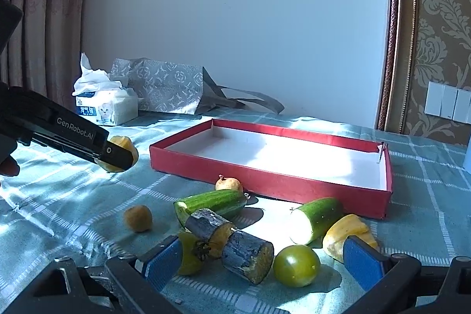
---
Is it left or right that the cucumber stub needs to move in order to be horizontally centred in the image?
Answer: left
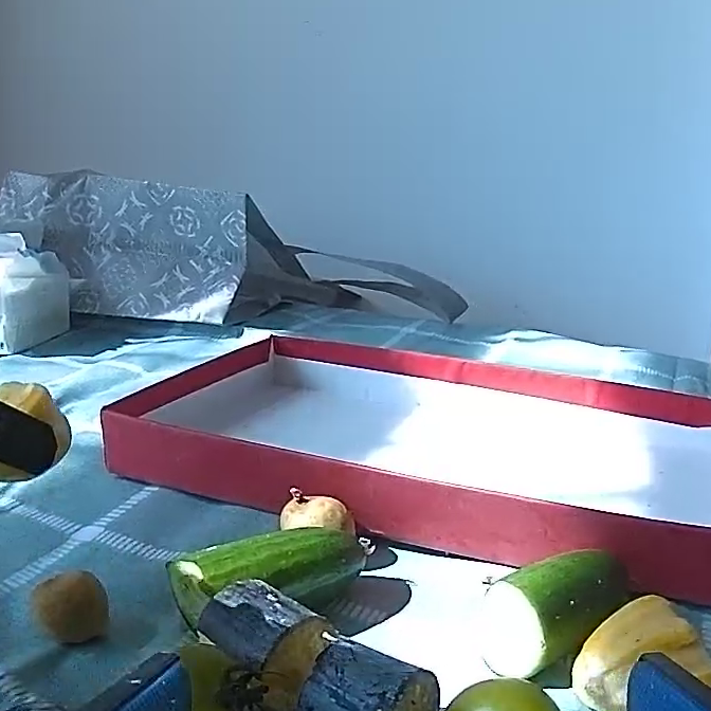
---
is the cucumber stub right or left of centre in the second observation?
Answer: right
